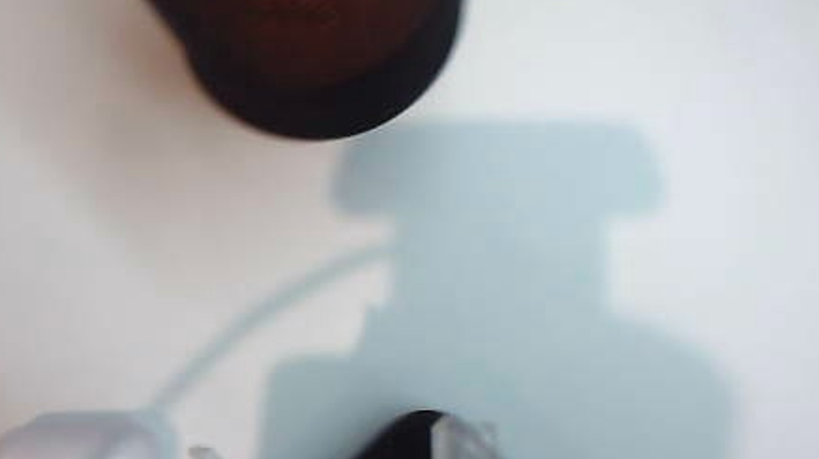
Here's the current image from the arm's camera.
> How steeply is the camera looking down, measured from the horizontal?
79 deg
